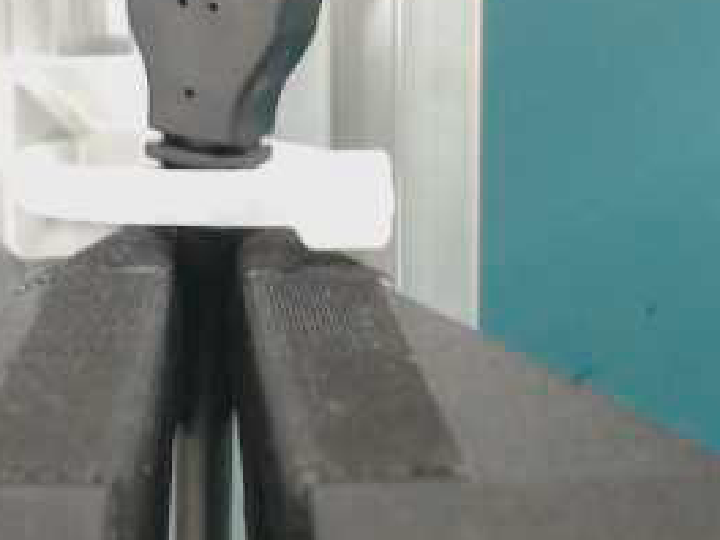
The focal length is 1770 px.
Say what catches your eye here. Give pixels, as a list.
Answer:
- white ring (200, 186)

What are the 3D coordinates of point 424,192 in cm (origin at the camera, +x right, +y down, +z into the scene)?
(0.7, -0.8, 19.2)

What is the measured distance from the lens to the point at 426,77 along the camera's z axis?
18.9 cm

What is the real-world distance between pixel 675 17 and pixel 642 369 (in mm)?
48

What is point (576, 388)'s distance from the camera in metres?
0.108

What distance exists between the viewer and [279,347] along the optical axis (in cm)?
11.7

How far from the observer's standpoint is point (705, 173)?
0.805 feet

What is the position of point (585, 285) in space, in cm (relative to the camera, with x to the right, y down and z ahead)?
(3.0, 0.2, 24.1)

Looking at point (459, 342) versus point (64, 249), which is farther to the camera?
point (64, 249)

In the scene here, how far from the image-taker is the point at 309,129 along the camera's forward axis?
0.184m

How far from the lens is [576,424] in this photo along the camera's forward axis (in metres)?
0.101

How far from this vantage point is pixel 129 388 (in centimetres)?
10.9

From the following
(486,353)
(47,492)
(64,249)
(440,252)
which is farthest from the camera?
(440,252)

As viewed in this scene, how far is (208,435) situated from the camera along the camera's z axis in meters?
0.134

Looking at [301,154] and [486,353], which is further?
[301,154]

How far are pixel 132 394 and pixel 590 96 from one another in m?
0.136

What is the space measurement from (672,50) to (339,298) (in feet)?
0.412
